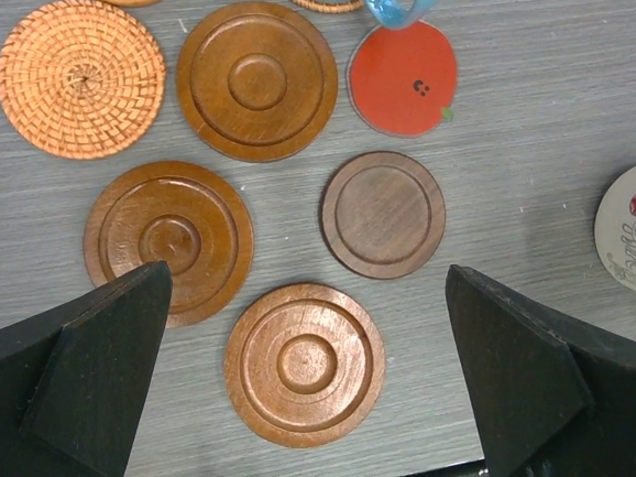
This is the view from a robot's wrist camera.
width of the coaster at [304, 350] = 10.7cm.
